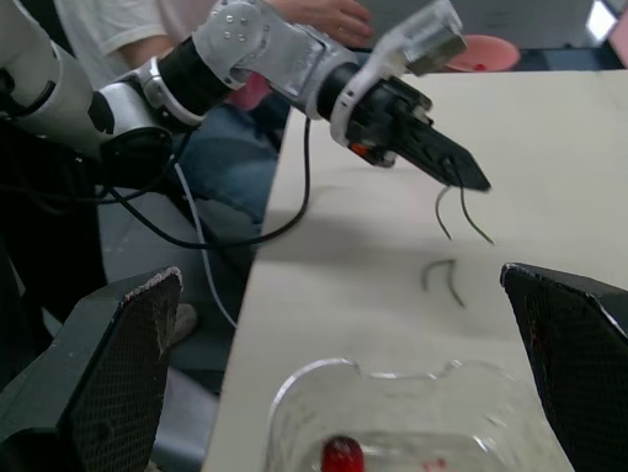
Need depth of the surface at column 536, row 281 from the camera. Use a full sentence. From where the picture was taken, the surface at column 536, row 281 is about 9.0 centimetres away.
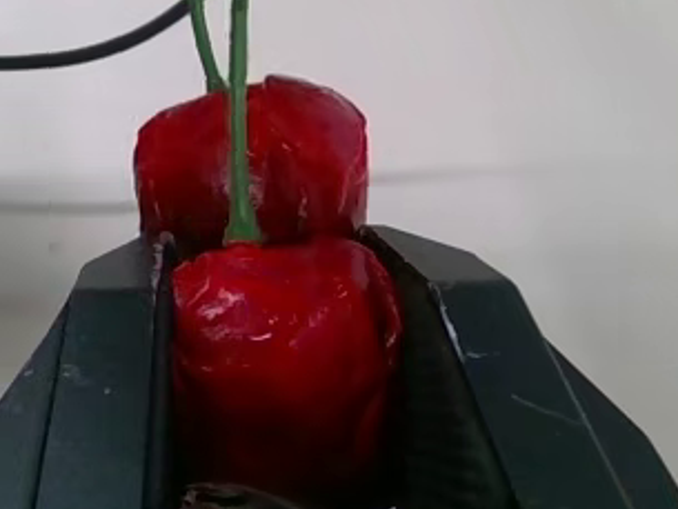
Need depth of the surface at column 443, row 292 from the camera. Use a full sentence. From where the picture was taken, the surface at column 443, row 292 is about 7.8 centimetres away.
